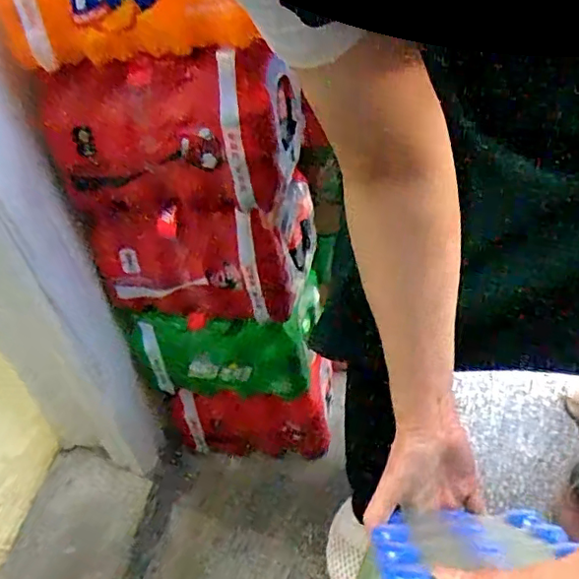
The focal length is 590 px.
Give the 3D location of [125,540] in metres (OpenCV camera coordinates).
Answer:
(-0.239, 0.365, 0.852)

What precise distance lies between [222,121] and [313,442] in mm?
537

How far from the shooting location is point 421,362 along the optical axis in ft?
1.669

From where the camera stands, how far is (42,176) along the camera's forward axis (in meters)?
0.664

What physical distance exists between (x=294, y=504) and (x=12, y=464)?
481mm

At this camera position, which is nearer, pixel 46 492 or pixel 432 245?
pixel 432 245

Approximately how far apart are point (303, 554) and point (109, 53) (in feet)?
2.299

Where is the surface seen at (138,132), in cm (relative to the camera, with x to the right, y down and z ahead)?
(-15.5, -16.1, 59.8)

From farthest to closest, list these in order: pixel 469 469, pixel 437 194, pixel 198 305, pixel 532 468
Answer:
pixel 532 468
pixel 198 305
pixel 469 469
pixel 437 194

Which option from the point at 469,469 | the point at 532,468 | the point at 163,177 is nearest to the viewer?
the point at 469,469

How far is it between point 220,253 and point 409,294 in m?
0.260

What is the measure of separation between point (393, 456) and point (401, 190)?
9.08 inches

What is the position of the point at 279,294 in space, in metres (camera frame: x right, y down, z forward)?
(-0.012, 0.006, 0.700)

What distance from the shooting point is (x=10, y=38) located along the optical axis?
56.3 centimetres

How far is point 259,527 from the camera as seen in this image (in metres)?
0.888

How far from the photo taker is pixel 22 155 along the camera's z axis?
638 millimetres

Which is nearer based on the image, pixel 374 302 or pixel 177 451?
pixel 374 302

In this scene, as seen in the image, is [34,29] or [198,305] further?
[198,305]

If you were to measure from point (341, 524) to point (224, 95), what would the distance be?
60.3 centimetres

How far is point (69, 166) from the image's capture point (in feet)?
2.110

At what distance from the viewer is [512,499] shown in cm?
87.3

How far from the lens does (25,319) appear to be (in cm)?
76.3

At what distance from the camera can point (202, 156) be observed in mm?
596
